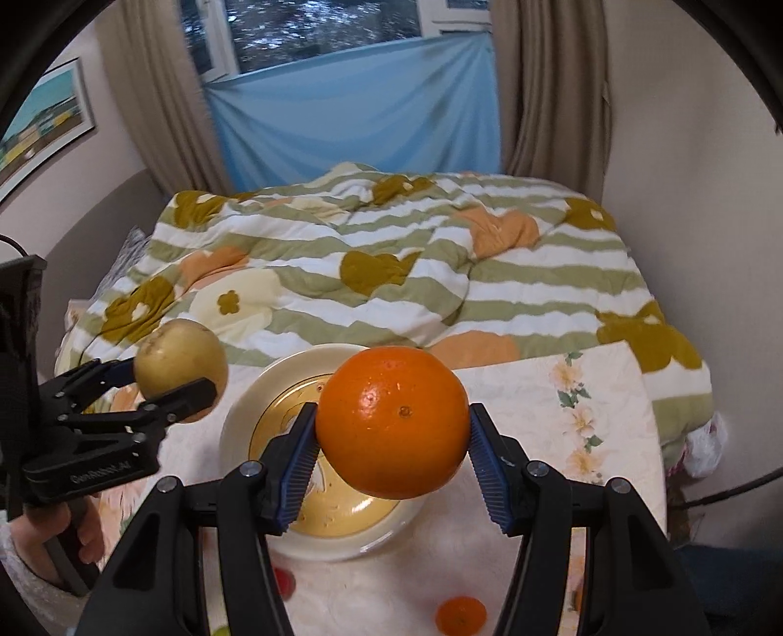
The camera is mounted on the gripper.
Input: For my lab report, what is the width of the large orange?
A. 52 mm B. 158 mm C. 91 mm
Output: A.
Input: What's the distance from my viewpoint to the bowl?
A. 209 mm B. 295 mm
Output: A.
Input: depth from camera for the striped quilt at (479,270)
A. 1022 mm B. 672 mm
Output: B.
